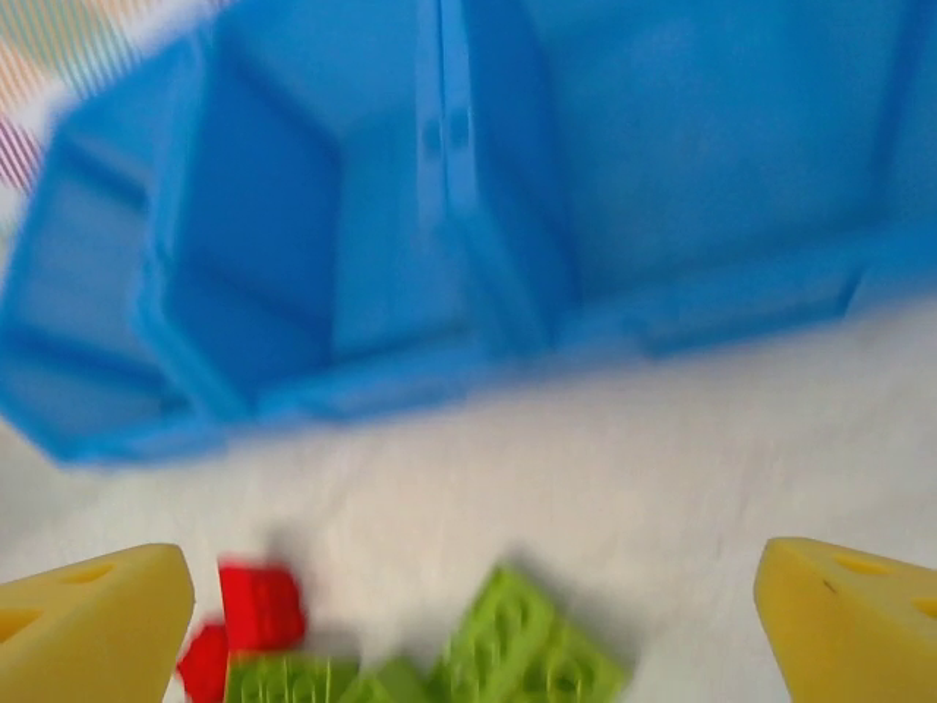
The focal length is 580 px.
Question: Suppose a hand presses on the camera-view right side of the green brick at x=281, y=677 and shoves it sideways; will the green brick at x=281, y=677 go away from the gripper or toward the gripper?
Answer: away from the gripper

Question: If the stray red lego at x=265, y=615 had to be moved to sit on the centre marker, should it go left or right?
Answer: right

